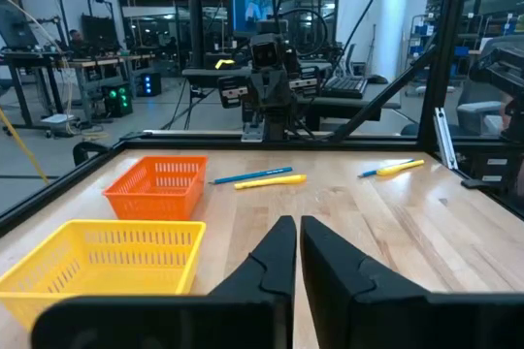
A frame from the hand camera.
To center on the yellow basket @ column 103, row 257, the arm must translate left.
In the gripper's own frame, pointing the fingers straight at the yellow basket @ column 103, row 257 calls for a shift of 200 mm to the left and 150 mm down.
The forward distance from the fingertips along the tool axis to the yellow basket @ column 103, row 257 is 203 mm.
